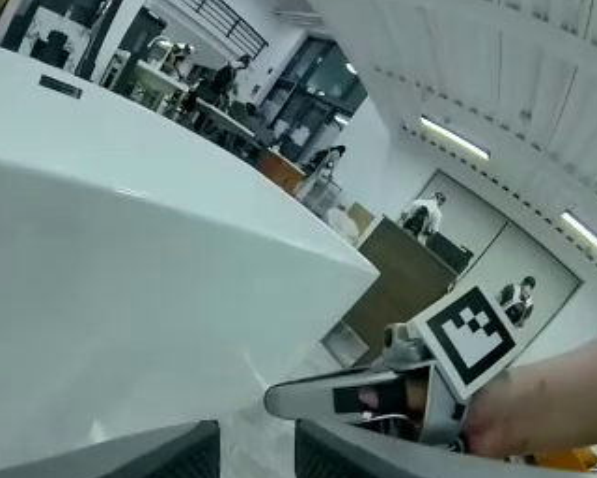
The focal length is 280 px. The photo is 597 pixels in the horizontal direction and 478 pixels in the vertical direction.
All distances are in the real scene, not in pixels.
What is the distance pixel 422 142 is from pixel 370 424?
673.9cm

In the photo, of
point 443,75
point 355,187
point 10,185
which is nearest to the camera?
point 10,185

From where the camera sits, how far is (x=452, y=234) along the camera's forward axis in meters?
5.475

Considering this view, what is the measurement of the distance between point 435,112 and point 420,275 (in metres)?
4.207

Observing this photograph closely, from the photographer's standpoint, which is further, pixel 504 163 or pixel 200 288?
pixel 504 163

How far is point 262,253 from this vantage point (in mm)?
335

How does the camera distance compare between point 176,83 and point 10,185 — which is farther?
point 176,83

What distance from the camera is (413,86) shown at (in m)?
4.172

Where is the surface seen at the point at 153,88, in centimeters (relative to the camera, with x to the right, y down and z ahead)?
(-134.1, -151.2, 241.7)

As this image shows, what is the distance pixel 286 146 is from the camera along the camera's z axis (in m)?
7.555

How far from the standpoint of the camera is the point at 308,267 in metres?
0.445

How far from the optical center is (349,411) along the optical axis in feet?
0.615

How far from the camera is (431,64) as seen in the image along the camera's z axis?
3402 millimetres

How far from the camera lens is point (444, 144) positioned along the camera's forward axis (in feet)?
17.597

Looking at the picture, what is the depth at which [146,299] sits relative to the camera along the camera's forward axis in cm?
24.9

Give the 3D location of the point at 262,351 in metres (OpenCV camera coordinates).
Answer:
(-0.072, 0.233, 0.548)

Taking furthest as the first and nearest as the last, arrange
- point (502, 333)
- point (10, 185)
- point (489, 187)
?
point (489, 187)
point (502, 333)
point (10, 185)

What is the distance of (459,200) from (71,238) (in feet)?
21.003

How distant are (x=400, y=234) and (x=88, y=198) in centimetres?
145.7

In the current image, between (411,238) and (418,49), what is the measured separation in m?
3.223

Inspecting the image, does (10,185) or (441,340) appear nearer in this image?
(10,185)

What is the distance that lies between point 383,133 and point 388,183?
120.9cm

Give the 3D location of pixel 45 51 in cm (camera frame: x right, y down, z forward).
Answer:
(-171.7, -144.8, 139.8)
